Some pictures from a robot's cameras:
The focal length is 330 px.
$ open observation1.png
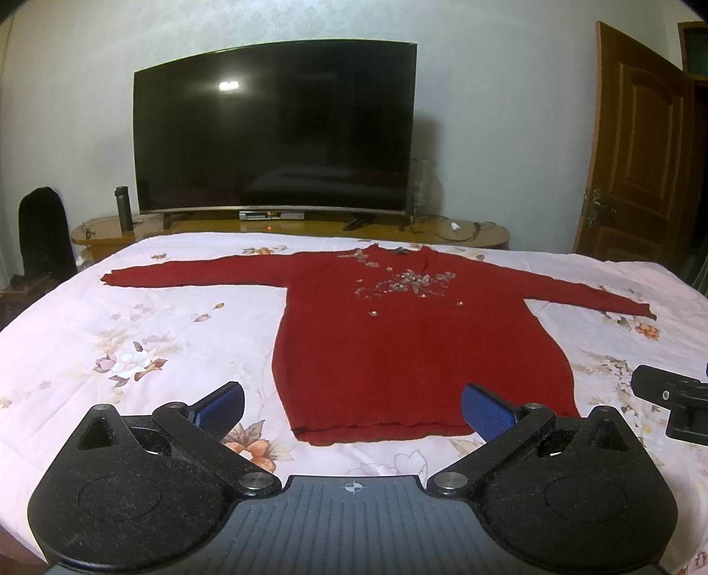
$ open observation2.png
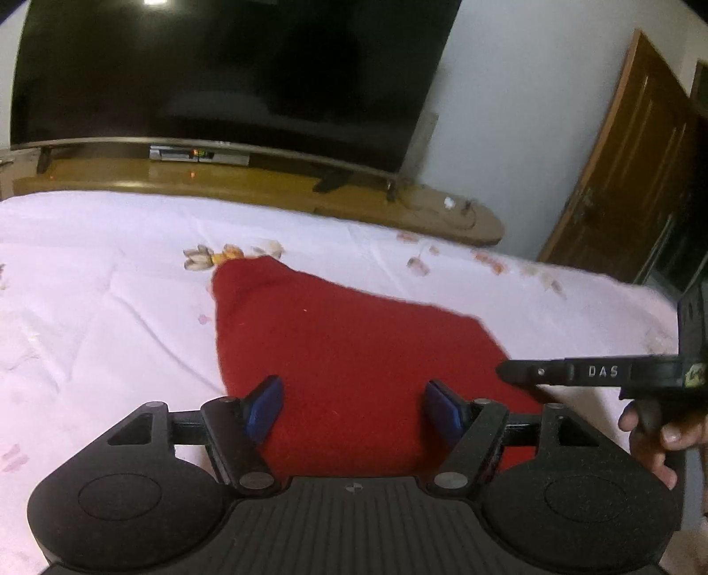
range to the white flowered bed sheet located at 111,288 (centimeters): 18
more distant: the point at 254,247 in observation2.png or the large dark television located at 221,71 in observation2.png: large dark television located at 221,71 in observation2.png
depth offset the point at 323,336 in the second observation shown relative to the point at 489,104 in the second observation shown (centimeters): -87
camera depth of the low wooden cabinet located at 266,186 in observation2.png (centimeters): 71
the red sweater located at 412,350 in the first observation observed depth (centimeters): 45
